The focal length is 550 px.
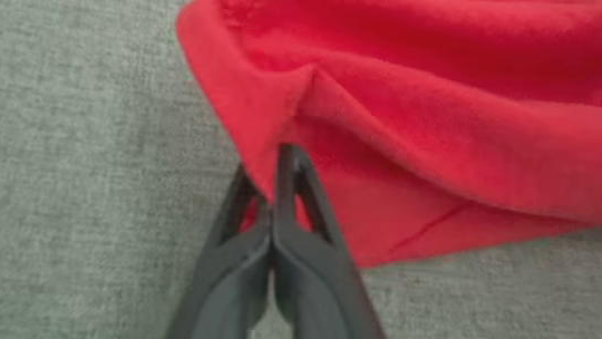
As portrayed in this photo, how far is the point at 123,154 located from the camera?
0.12 meters

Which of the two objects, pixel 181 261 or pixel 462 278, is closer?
pixel 181 261

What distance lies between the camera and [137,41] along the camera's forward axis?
13.7cm

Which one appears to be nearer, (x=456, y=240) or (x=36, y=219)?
(x=36, y=219)

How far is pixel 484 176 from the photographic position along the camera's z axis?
0.14 meters

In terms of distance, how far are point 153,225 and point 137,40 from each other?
0.05 meters

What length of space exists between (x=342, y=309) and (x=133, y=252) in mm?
58

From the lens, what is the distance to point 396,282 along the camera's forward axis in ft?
0.43

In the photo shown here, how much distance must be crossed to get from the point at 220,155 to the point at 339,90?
0.03 m

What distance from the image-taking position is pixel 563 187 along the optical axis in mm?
140

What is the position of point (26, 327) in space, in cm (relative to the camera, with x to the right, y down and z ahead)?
(-5.0, 2.9, 10.0)

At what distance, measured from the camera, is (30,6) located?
0.13m

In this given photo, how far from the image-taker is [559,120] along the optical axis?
0.14 m

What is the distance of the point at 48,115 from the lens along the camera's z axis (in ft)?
0.39

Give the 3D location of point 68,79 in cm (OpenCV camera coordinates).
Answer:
(-5.5, -2.1, 12.4)

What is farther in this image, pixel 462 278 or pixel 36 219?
pixel 462 278

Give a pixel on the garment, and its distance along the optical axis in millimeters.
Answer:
[554,59], 161 millimeters

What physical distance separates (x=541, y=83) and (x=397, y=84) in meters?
0.06
